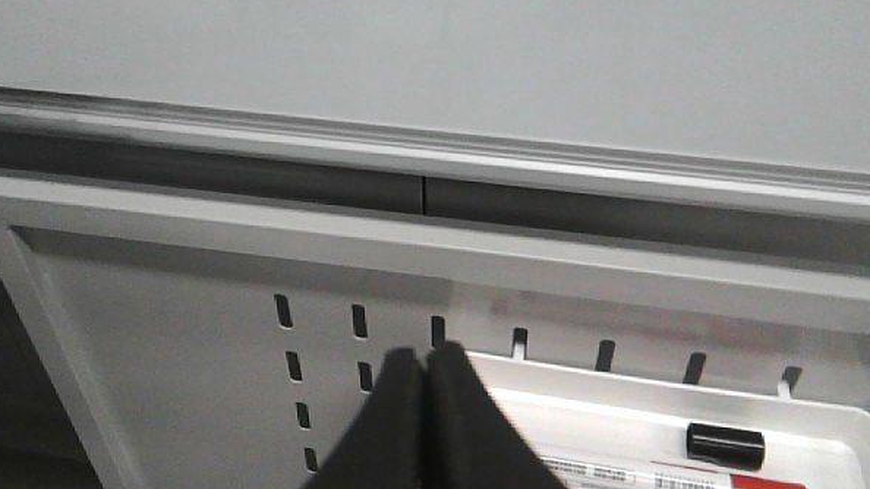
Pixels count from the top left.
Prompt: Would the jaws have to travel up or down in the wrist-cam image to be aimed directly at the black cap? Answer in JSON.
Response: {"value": "down"}

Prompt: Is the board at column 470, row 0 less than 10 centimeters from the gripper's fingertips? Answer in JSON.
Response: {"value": false}

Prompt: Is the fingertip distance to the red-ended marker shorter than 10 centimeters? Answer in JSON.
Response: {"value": false}

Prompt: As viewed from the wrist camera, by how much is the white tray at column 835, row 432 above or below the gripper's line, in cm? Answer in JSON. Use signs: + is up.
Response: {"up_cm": -14}

